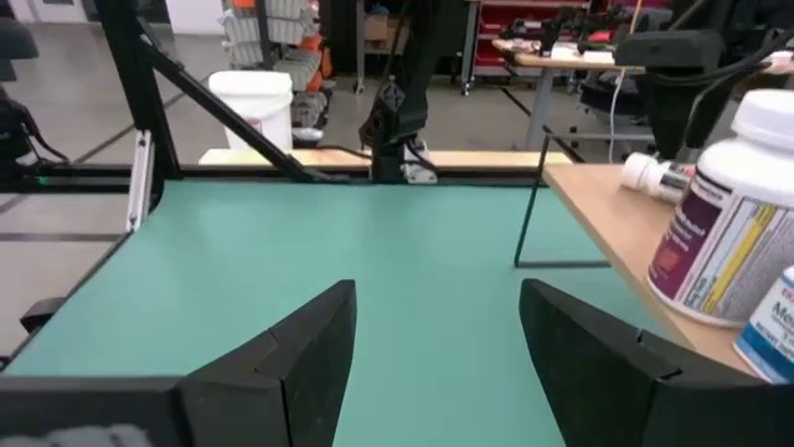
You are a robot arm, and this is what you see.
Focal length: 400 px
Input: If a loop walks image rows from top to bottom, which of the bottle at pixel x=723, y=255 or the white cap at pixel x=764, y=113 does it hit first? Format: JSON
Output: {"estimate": "the white cap"}
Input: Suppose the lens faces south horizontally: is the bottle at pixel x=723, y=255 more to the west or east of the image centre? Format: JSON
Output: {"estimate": "west"}
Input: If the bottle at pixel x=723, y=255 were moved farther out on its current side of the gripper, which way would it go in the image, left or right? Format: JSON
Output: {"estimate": "right"}
